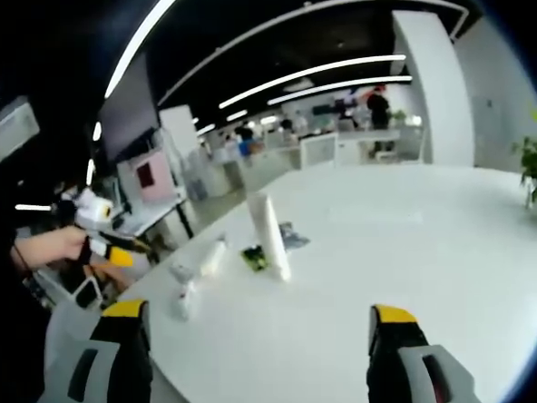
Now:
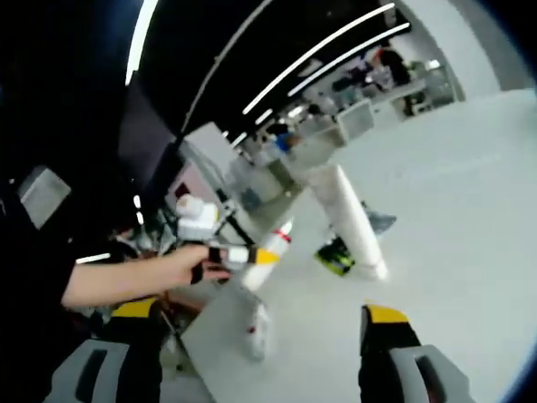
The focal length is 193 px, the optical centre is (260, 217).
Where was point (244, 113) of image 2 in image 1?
[220, 106]
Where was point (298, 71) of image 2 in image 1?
[287, 85]
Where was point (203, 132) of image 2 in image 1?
[176, 112]
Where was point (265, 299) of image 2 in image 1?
[195, 278]
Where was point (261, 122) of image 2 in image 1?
[232, 120]
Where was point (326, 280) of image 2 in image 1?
[243, 272]
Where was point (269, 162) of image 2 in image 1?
[226, 161]
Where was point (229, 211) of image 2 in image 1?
[180, 198]
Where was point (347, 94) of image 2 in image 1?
[323, 121]
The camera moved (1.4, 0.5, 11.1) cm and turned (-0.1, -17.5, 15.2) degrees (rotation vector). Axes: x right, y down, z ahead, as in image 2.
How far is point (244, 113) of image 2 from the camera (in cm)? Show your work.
Same point in image 1: (220, 106)
Lens distortion: too large to triangulate
Depth ≈ 453.1 cm
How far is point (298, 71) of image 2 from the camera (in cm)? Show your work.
Same point in image 1: (287, 85)
Lens distortion: too large to triangulate
Depth ≈ 351.5 cm
